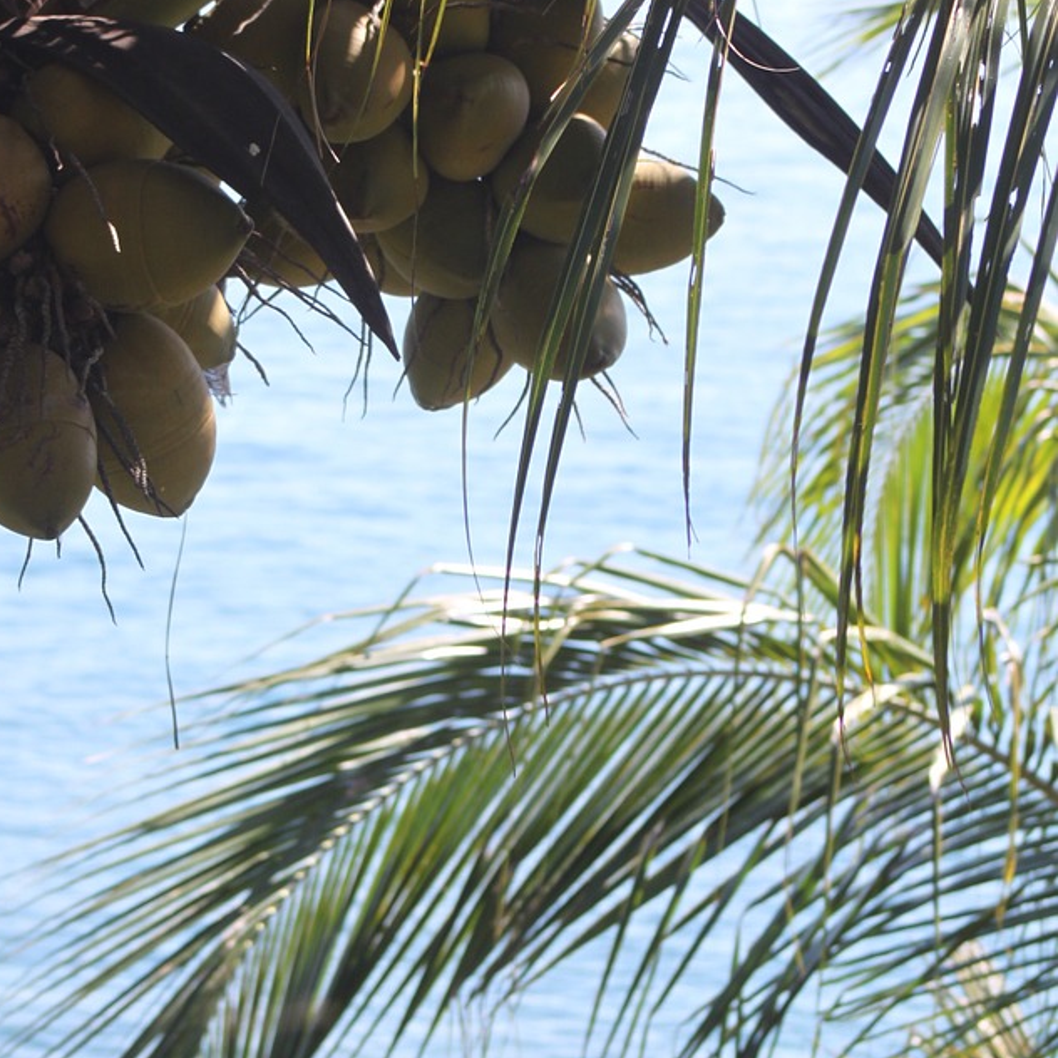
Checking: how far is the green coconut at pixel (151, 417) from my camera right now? approximately 13.0ft
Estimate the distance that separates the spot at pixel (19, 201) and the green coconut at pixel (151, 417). approximately 1.0ft
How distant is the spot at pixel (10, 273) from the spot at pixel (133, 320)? approximately 0.5ft
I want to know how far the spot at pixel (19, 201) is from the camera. approximately 12.5ft
